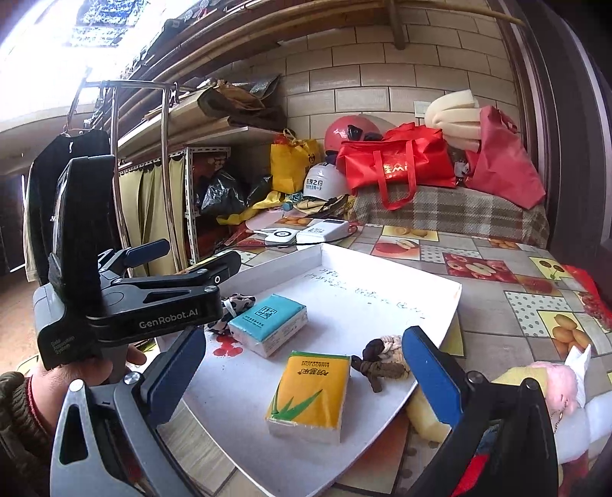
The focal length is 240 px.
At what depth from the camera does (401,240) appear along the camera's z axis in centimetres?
54.3

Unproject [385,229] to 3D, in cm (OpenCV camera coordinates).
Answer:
(23.0, -8.2, 62.6)

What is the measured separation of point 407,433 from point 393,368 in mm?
58

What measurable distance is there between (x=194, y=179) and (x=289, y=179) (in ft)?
1.547

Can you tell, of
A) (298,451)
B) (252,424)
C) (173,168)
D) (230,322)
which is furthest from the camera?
(173,168)

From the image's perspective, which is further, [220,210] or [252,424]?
[220,210]

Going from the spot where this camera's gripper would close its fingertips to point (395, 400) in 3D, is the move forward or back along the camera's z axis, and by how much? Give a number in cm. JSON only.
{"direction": "forward", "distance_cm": 3.0}

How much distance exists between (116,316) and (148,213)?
1427mm

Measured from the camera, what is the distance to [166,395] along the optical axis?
6.6 cm

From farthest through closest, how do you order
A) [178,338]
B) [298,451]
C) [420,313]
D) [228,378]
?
[420,313] > [228,378] > [298,451] > [178,338]

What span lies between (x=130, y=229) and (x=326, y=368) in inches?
67.41

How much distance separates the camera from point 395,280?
31.7 cm

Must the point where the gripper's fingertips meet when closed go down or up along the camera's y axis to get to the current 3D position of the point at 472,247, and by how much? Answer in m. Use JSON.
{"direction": "up", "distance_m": 0.065}

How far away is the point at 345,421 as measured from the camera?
0.485ft

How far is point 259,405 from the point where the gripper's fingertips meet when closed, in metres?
0.098

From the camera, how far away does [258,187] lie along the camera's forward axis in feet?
3.311

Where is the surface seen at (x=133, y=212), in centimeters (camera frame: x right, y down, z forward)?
(-113.4, -31.1, 125.6)

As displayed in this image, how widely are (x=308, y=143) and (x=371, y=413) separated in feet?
3.521

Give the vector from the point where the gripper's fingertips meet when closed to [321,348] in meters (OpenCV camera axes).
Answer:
(0.018, 0.054, 0.100)

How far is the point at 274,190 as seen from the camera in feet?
3.395

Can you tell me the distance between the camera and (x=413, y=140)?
0.645 m

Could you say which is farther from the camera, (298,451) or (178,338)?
(298,451)

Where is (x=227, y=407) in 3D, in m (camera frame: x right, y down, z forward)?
(-0.063, 0.123, 0.161)

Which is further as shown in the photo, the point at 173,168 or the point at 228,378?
the point at 173,168

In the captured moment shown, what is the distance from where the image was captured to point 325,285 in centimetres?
35.6

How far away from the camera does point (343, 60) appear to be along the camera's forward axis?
2.858ft

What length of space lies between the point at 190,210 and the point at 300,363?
104.4 cm
